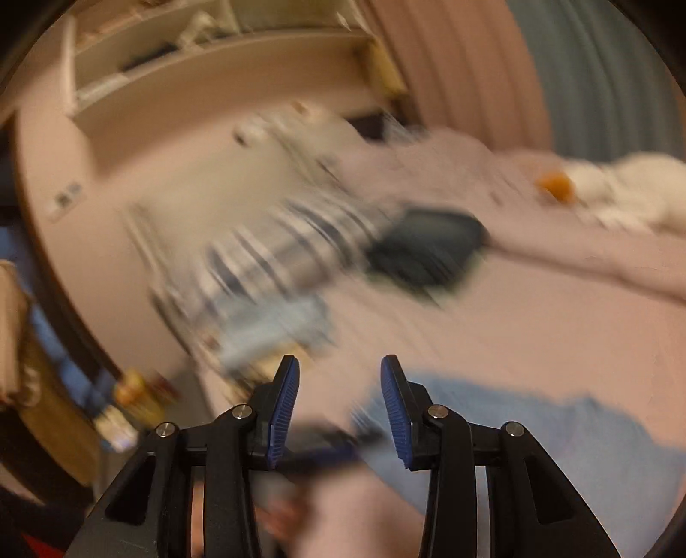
What depth would a depth sensor at the camera report for point (371, 318)? Answer in a sentence.
Its depth is about 0.518 meters.
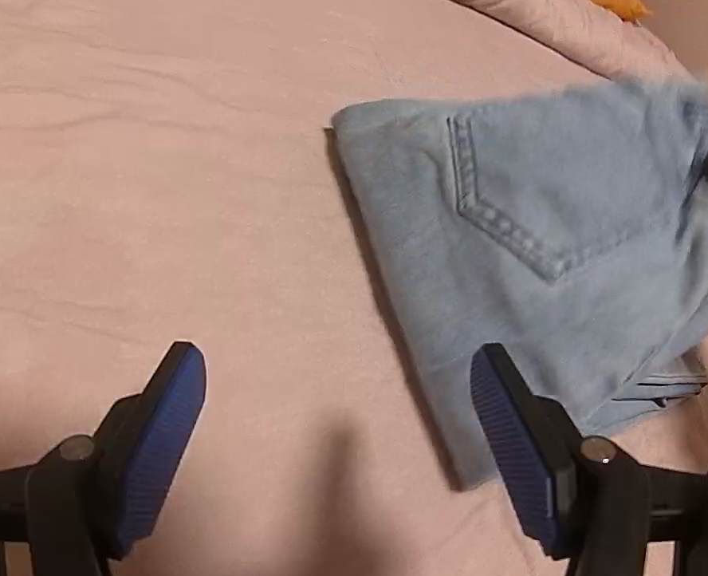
What depth would a depth sensor at the camera report for point (109, 76)? Answer in a sentence.
Its depth is about 0.223 meters.
